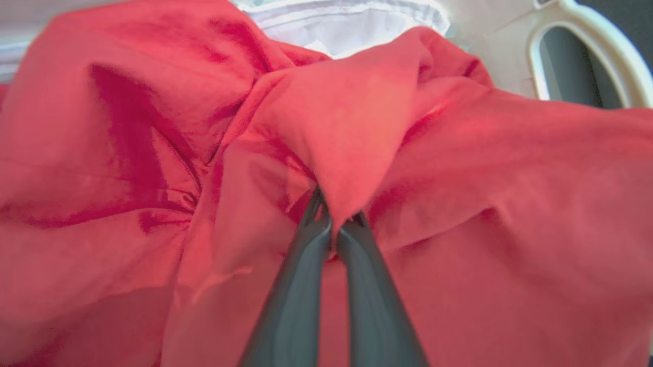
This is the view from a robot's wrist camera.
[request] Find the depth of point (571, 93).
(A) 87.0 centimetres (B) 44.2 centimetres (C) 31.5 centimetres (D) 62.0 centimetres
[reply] C
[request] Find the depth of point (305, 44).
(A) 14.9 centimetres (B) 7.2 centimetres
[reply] A
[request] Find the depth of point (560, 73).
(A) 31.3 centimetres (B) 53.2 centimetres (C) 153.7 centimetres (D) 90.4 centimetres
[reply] A
